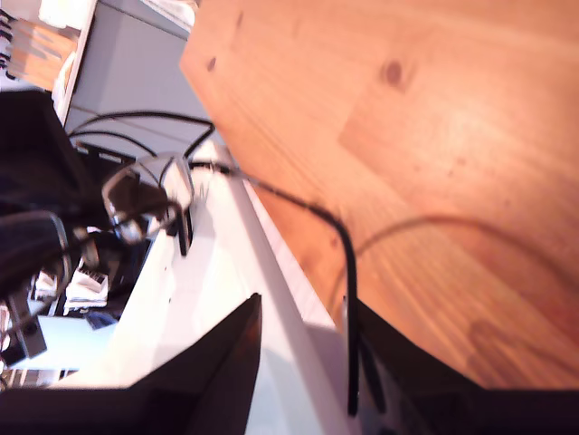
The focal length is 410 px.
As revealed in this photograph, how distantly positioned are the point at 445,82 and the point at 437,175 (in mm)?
51

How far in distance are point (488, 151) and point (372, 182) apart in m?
0.074

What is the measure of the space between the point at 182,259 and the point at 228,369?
0.395m

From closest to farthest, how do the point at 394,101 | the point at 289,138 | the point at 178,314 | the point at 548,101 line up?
the point at 548,101
the point at 394,101
the point at 289,138
the point at 178,314

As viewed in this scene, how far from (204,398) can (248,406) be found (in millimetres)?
40

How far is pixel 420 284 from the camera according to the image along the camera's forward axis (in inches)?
7.92

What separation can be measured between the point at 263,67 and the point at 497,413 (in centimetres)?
42.3

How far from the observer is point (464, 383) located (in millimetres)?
81

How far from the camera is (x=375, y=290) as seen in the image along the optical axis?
0.225 m

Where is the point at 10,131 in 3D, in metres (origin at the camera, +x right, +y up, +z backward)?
(-0.118, 0.036, -0.169)

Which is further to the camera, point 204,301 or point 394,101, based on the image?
point 204,301

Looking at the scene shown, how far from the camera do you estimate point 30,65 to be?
60.68 inches

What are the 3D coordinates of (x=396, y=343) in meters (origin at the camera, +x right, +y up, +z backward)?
(0.024, -0.029, -0.096)

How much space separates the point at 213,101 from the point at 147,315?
0.295 m

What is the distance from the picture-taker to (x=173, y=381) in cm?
8.0

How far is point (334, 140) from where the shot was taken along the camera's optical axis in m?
0.291

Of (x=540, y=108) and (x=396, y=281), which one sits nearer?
(x=540, y=108)

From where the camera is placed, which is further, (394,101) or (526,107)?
(394,101)

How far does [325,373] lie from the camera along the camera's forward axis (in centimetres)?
24.8

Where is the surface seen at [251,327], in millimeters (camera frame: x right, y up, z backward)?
(-12, -29, -110)

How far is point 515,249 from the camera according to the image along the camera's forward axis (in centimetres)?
16.6

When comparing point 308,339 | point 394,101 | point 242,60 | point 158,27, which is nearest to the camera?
point 394,101

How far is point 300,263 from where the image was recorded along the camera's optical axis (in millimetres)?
294
